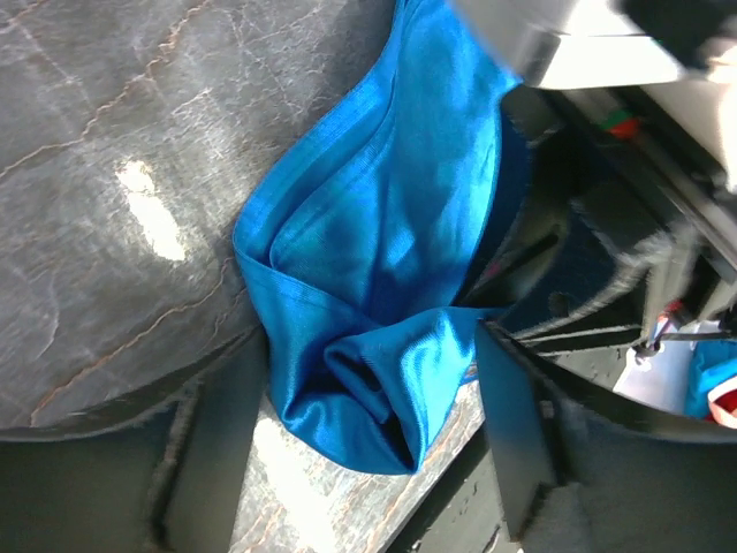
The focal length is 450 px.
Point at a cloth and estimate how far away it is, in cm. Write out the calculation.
Pixel: (357, 235)
Edges: (333, 460), (391, 32)
Size in pixels = sqrt((391 - 333)**2 + (460 - 32)**2) = 432 px
Actual size ~ 15.8 cm
Depth = focal length * actual size / size in pixels = 450 * 15.8 / 432 = 16.5 cm
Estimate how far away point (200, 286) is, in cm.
13.6
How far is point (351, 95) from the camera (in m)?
0.163
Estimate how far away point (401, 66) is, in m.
0.169
